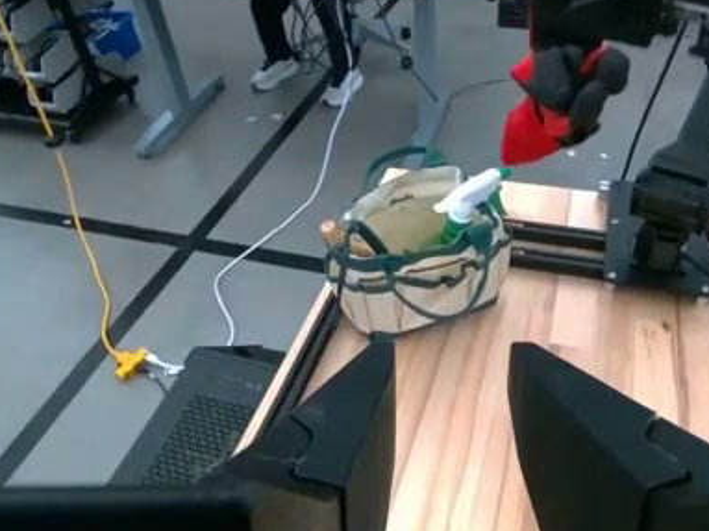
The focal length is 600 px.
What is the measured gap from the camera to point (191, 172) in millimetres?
2618

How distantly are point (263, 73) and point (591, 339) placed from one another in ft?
9.041

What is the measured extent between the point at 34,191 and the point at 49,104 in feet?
1.392

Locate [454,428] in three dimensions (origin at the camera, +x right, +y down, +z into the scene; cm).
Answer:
(10.3, 16.7, 60.6)

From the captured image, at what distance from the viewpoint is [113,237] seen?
2332 mm

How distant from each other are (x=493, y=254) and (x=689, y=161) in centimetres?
23.9

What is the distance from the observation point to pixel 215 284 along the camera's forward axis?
6.801 feet

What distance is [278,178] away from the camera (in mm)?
2513

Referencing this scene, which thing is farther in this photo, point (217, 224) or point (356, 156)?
point (356, 156)

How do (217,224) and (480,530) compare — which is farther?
(217,224)

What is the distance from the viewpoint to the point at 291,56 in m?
3.128

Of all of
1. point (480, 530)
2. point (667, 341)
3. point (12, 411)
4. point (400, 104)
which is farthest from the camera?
point (400, 104)

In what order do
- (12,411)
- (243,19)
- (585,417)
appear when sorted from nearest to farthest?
(585,417) < (12,411) < (243,19)

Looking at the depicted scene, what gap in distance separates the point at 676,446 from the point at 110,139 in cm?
311.5

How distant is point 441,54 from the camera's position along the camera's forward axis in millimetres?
3188

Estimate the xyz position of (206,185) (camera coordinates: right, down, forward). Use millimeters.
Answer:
(-606, -329, 2533)

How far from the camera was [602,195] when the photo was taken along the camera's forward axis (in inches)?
33.14

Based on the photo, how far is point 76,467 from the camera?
160.7 centimetres

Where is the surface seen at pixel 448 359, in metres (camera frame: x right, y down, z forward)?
(0.108, 0.107, 0.672)

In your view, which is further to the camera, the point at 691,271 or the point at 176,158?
the point at 176,158

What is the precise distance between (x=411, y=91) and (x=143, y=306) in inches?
66.14

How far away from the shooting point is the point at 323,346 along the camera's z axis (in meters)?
0.703

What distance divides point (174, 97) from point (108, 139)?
36.6cm
